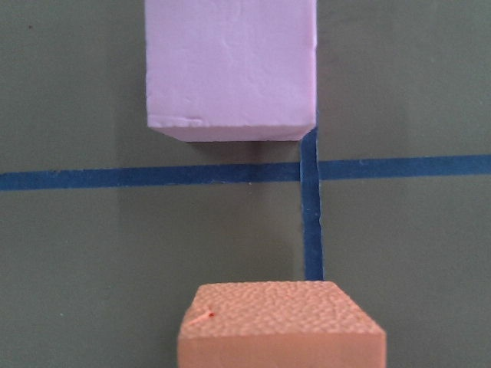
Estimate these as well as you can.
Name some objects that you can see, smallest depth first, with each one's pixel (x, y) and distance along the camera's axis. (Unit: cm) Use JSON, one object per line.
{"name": "pink foam block", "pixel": [298, 324], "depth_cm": 10.8}
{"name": "pink foam block", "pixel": [218, 70], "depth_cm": 12.0}

